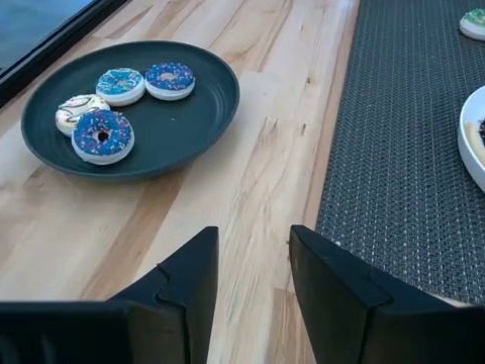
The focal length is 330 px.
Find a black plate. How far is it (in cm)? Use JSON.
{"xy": [205, 112], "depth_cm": 30.9}
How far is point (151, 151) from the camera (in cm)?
28.1
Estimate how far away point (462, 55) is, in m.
0.37
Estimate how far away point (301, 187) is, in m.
0.26
